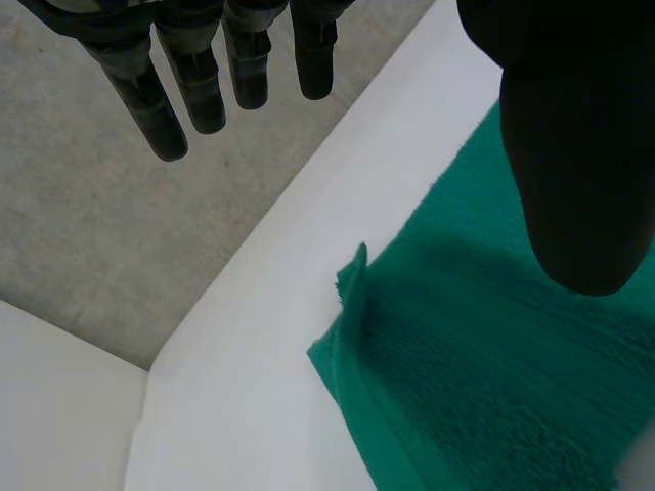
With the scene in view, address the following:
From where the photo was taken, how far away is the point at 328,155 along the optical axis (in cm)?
60.4

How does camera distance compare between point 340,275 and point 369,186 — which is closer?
point 340,275

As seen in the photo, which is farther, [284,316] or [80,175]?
[80,175]

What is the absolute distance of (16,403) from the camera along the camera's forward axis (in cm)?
45.1

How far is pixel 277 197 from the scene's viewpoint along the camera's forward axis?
680 millimetres

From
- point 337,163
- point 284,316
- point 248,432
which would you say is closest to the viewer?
point 248,432

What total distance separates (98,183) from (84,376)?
27.7 cm

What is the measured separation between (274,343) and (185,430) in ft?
0.469

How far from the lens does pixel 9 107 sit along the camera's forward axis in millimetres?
531

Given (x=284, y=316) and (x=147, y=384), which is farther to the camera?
(x=147, y=384)

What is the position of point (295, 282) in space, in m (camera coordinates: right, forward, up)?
(-0.035, 0.422, -0.035)

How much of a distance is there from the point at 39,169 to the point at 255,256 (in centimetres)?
32.5

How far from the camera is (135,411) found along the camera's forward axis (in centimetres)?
56.0

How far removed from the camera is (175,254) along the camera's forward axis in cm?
64.9

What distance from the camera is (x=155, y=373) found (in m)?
0.623

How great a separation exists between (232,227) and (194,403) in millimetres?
310

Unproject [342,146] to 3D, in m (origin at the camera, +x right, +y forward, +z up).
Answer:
(0.020, 0.578, 0.147)

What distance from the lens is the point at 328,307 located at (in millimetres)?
340

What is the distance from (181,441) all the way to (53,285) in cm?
36.0

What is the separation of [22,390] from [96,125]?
359 mm

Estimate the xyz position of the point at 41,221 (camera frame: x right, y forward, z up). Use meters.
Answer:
(-0.415, 0.576, 0.040)

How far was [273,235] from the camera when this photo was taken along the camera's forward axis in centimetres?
57.6

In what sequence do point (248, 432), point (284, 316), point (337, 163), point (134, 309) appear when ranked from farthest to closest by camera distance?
point (134, 309)
point (337, 163)
point (284, 316)
point (248, 432)
